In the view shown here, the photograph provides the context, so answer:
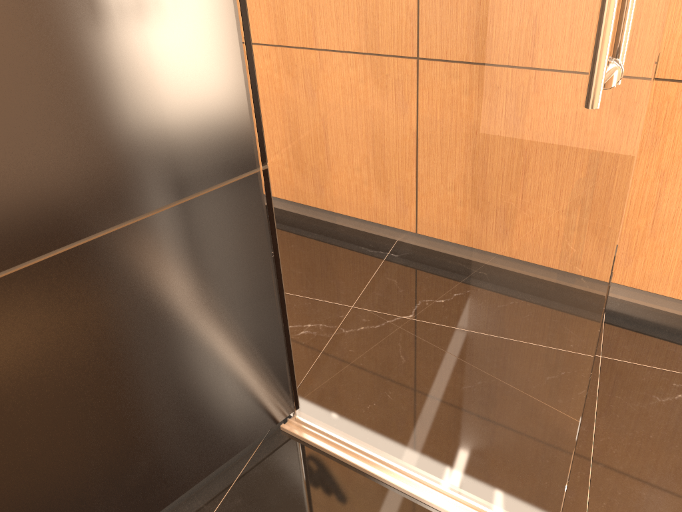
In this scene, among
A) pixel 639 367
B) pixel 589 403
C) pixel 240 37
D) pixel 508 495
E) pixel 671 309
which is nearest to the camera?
pixel 240 37

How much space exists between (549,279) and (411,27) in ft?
1.85

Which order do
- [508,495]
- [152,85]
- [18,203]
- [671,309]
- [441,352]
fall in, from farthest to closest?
[671,309] > [508,495] > [441,352] > [152,85] > [18,203]

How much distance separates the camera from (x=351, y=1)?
3.80 ft

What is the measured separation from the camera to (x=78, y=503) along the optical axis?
147 centimetres

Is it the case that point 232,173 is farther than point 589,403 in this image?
No

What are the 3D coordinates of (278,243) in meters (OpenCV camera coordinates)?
(-0.17, -0.03, 1.62)

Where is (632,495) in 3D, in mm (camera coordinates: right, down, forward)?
(840, 691, 1703)

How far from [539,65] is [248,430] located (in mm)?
1363

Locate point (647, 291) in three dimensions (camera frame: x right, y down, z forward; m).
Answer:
(1.23, 0.14, 2.37)

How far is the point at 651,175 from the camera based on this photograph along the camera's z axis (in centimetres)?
215

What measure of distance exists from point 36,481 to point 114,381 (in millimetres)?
274

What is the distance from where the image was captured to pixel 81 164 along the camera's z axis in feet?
3.92

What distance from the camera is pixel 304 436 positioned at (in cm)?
194

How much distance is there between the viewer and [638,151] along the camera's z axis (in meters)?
0.99

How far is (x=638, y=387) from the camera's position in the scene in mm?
2062

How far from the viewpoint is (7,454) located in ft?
4.24

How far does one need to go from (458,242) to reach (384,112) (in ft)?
1.05

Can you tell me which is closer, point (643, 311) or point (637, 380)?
point (637, 380)

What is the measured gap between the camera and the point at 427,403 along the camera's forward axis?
1580 mm

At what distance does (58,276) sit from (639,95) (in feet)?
3.77

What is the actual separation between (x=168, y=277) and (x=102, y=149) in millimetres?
357

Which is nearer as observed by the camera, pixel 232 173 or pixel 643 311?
pixel 232 173
